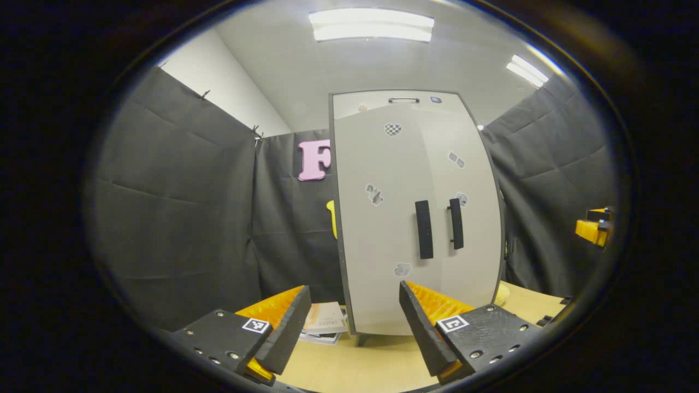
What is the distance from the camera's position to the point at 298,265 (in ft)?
2.50

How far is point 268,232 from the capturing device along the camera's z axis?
0.77m

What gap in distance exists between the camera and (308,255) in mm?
772

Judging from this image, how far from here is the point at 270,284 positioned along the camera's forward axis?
737mm

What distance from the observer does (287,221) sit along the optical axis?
789 mm

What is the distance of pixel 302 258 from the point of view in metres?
0.77

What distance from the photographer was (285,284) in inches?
29.29

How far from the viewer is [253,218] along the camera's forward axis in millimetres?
777
